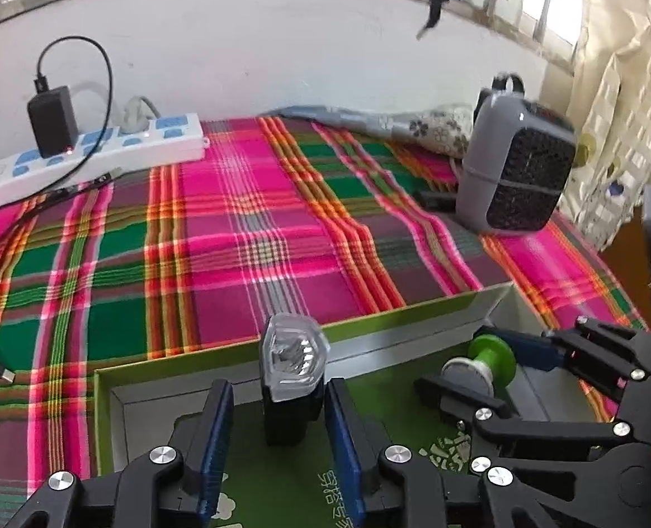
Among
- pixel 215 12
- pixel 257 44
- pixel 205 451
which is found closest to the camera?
pixel 205 451

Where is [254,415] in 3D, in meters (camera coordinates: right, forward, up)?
(-0.032, 0.147, -0.071)

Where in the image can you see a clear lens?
(292,362)

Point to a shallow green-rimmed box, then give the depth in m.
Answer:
(389, 320), 0.169 m

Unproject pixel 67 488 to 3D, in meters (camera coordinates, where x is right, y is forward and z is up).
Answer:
(-0.057, 0.049, -0.050)

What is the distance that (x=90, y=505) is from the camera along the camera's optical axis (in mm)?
50

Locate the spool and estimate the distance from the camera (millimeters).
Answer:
[493,356], 162 millimeters

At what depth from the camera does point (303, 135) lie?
0.38 meters

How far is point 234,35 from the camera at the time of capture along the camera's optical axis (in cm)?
34.0

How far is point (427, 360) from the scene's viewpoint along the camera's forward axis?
18.8 centimetres

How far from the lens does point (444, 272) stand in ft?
0.82

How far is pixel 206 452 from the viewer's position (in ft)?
0.23

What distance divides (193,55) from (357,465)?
435 mm

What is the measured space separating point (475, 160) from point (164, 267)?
24.6 centimetres

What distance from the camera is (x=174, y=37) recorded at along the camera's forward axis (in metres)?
0.32

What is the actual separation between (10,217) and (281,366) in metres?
0.31

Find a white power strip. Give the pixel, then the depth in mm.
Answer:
(97, 162), 260 mm

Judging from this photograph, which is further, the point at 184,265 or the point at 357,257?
the point at 357,257

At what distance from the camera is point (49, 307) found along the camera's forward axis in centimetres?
16.5

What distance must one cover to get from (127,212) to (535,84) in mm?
683

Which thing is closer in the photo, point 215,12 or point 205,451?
point 205,451
